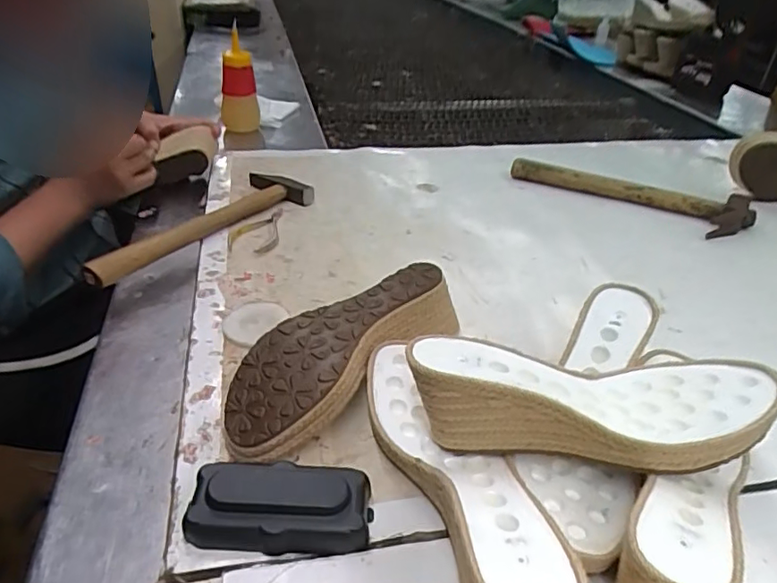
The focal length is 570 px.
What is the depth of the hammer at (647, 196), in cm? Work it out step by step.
Opposite edges: (511, 177), (756, 219)
Actual span across the view ≈ 32.0 cm
Apparent span = √((756 − 511)² + (219 − 177)²) = 249 px
Distance from the camera = focal length × actual span / apparent span = 570 × 32.0 / 249 = 73.3 cm
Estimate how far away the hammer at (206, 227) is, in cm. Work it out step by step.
Opposite edges: (83, 277), (308, 185)
Actual span across the view ≈ 26.9 cm
Apparent span = √((308 − 83)² + (277 − 185)²) = 243 px
Distance from the camera = focal length × actual span / apparent span = 570 × 26.9 / 243 = 63.1 cm
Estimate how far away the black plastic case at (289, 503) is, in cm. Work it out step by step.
Opposite edges: (185, 510), (373, 512)
Actual span across the view ≈ 11.5 cm
Apparent span = √((373 − 185)² + (512 − 510)²) = 188 px
Distance from the camera = focal length × actual span / apparent span = 570 × 11.5 / 188 = 34.9 cm
